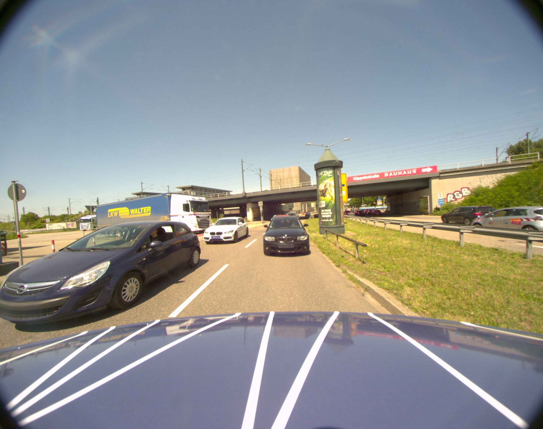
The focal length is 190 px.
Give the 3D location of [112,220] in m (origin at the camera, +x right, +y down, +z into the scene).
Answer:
(-19.07, 0.52, 22.68)

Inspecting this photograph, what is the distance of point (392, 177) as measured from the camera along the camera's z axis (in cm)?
3300

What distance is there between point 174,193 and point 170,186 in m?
65.9

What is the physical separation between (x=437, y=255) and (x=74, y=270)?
9.37 m

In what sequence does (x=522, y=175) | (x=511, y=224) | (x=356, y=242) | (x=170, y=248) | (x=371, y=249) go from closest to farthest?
1. (x=170, y=248)
2. (x=371, y=249)
3. (x=356, y=242)
4. (x=511, y=224)
5. (x=522, y=175)

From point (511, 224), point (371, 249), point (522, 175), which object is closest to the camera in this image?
point (371, 249)

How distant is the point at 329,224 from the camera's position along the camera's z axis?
36.8ft

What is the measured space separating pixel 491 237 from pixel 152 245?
385 inches

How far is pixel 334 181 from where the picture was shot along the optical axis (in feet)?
36.4

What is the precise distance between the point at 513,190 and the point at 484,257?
26.7 meters

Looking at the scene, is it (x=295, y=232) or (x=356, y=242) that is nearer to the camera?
(x=295, y=232)

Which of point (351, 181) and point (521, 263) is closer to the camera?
point (521, 263)

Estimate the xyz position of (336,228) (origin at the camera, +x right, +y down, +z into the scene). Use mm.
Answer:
(3749, 706, 11091)

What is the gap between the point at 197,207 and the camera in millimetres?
19440

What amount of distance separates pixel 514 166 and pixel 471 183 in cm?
459

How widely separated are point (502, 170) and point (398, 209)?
22106mm

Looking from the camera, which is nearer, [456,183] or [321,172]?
[321,172]

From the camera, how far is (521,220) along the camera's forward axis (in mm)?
9388

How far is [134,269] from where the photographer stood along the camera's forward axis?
345 centimetres

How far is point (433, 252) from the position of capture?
687 cm

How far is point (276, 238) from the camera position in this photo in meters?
6.70

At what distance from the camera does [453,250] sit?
7049mm

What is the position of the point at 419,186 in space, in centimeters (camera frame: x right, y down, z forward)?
(2472, -510, 3214)
